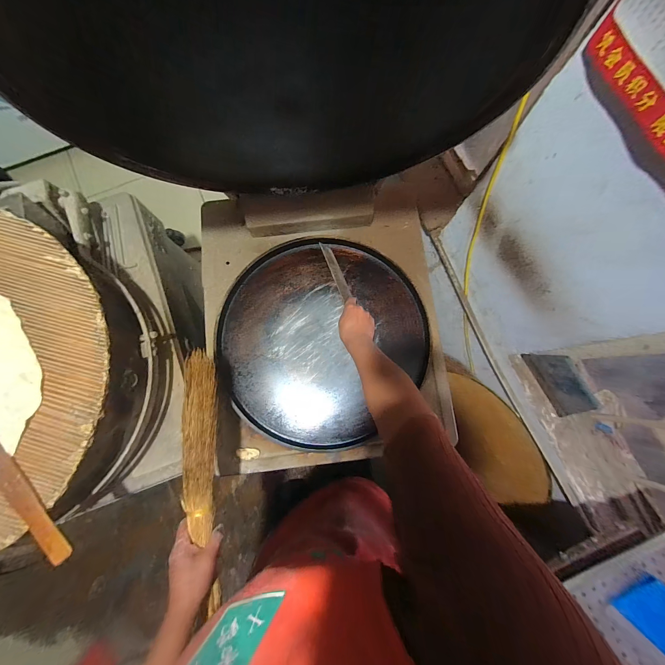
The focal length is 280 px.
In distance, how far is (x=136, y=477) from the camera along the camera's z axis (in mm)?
682

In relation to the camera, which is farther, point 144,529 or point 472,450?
point 144,529

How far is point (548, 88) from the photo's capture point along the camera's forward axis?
44.4 centimetres

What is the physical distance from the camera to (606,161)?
0.407 metres

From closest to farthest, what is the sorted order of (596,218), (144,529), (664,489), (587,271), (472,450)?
(596,218)
(587,271)
(664,489)
(472,450)
(144,529)

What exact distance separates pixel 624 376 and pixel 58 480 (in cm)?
133.7

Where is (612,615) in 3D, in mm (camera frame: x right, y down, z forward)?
(563, 569, 563)

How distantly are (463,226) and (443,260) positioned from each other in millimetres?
142

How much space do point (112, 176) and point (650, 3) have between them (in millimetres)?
2403

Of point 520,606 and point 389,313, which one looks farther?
point 389,313

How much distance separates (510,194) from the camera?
589 mm

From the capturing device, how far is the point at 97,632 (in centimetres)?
129.8

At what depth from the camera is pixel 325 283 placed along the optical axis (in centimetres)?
74.0

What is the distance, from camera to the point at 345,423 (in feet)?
2.238

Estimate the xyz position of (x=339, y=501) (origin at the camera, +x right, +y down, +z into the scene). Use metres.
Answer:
(0.018, 0.409, 0.675)

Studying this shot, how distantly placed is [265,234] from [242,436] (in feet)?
1.773

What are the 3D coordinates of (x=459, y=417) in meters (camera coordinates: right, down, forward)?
(0.505, 0.337, 1.114)

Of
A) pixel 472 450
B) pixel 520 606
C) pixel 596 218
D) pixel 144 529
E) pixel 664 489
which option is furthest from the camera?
pixel 144 529

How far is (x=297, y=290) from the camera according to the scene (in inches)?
29.11

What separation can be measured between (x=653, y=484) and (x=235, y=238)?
50.68 inches

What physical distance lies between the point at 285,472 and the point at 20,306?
116.3 centimetres

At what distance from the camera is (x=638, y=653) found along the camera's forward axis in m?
0.557

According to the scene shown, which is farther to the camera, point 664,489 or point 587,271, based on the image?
point 664,489
